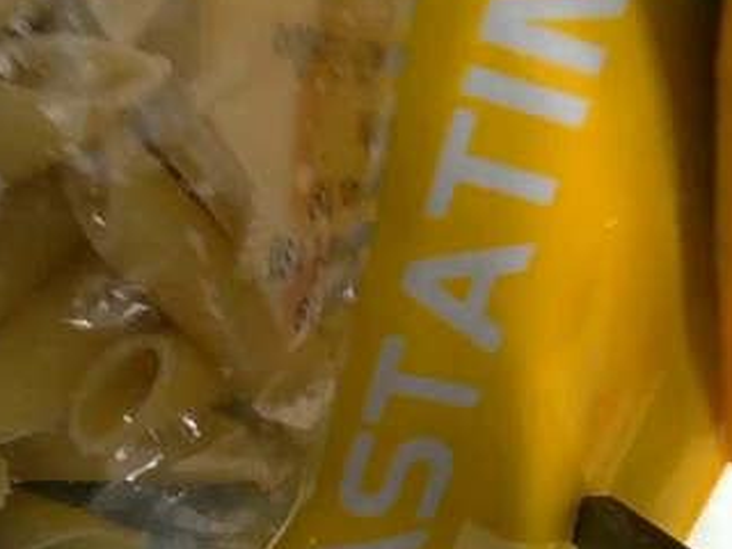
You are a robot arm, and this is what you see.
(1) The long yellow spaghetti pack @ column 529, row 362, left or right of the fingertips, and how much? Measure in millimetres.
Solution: right: 21
